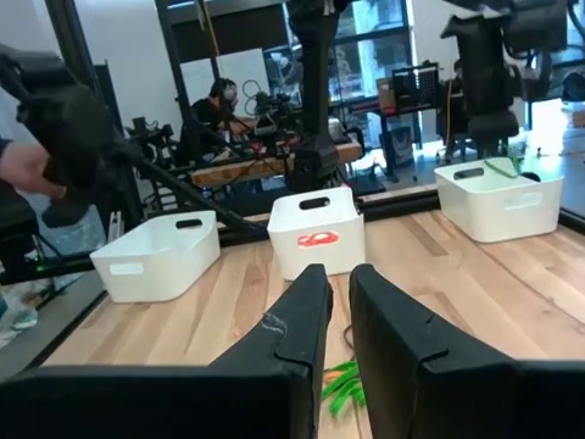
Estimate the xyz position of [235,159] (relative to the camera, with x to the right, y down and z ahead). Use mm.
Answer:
(-273, -293, 1949)

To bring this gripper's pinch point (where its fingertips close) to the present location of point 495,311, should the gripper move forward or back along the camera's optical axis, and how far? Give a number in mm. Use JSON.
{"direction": "forward", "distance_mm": 305}

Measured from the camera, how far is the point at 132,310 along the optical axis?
0.593 metres

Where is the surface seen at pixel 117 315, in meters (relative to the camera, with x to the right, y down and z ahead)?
(-0.254, 0.139, 0.585)

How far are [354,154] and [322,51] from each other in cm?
117.7

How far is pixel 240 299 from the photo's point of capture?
557 millimetres

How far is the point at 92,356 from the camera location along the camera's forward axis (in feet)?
1.599

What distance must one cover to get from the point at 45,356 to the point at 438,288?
0.502m

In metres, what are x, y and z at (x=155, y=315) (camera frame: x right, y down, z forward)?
(-0.191, 0.133, 0.560)

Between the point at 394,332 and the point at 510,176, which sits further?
the point at 510,176

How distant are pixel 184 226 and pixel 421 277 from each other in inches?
17.79

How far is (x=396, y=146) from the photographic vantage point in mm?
3657

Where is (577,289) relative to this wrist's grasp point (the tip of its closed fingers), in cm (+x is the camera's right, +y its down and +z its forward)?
(29.7, 5.8, 31.1)

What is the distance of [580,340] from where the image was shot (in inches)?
13.57

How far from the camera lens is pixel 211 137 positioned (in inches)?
86.88

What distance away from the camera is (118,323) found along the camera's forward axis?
558mm

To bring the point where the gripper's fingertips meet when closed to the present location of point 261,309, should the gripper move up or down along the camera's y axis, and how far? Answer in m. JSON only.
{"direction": "down", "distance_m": 0.098}

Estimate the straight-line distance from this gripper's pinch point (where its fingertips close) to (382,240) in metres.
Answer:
0.570

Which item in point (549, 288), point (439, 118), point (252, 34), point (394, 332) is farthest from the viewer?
point (439, 118)

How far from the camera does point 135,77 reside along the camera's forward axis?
3.470 m

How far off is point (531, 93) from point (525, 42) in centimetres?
7.3

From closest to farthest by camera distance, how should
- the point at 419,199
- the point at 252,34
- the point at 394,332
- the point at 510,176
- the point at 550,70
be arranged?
the point at 394,332 < the point at 550,70 < the point at 510,176 < the point at 419,199 < the point at 252,34

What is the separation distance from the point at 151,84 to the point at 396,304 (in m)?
3.794

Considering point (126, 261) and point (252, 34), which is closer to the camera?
point (126, 261)

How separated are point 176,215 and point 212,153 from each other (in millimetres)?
1446

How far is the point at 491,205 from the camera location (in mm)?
550

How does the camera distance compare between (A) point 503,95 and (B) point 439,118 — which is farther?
(B) point 439,118
